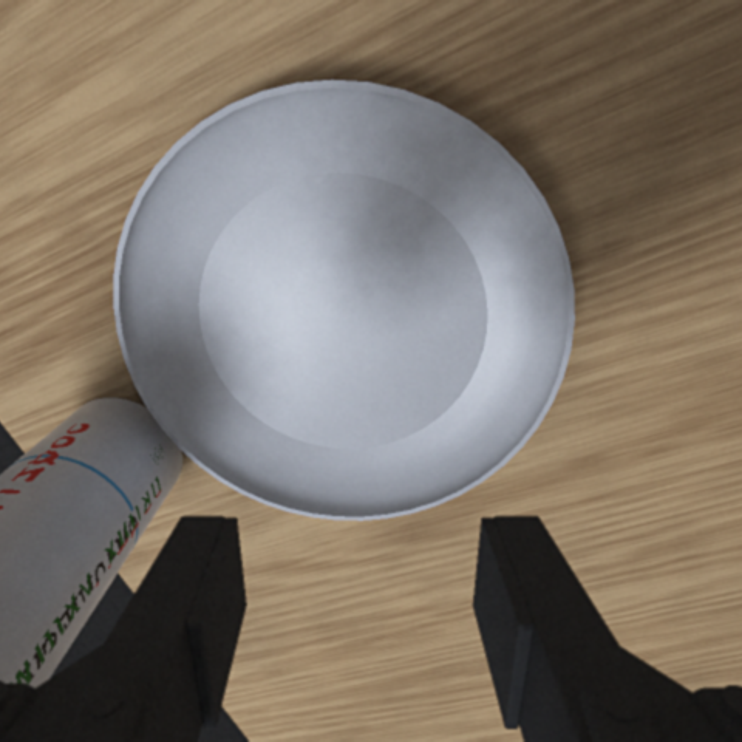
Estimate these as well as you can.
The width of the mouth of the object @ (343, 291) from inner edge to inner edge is 15.9 centimeters.
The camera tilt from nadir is 25°.
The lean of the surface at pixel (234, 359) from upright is 90°.
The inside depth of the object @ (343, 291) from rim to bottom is 1.5 centimeters.
